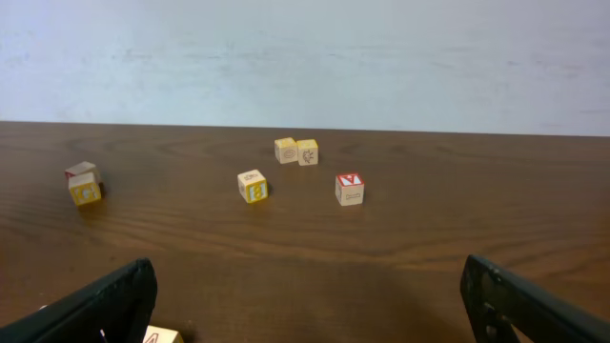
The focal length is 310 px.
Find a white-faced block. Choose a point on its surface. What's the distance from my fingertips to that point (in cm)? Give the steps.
Where the fingertips would meet: at (301, 283), depth ≈ 9.5 cm
White-faced block: at (348, 181), depth ≈ 38.5 cm
Forward = object depth − fingertip depth = 38.5 − 9.5 = 29.0 cm
Right of the fingertips ≈ 5.8 cm
Down from the fingertips ≈ -2.1 cm
Total distance = √(forward² + right² + down²) = √(29.0² + 5.8² + (-2.1)²) = 29.6 cm
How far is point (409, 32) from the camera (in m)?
0.50
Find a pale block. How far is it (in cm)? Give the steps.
Location: (251, 179)
Edge pixels: (249, 172), (257, 201)
Apparent size = √((257 − 249)² + (201 − 172)²) = 30 px
True size ≈ 4.0 cm
Depth = focal length × true size / apparent size = 310 × 4.0 / 30 = 41.3 cm
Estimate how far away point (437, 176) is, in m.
0.45
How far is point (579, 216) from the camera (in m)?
0.37
